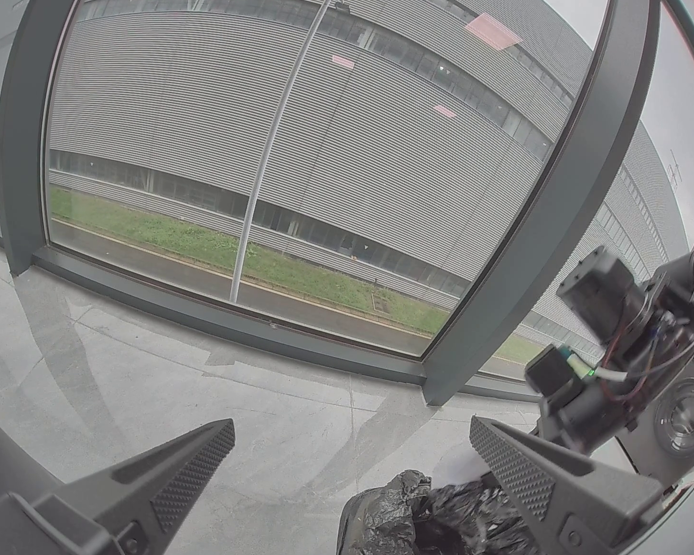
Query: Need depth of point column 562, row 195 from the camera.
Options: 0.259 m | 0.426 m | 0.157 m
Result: 0.426 m
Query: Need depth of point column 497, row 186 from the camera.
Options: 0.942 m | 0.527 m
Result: 0.527 m
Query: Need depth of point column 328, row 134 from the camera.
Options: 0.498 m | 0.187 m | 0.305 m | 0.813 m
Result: 0.498 m
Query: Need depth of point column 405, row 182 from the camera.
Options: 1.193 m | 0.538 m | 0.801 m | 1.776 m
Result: 0.538 m
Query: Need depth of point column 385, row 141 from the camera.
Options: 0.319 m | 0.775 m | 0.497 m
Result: 0.497 m
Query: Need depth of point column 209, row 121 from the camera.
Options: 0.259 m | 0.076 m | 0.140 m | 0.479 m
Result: 0.479 m
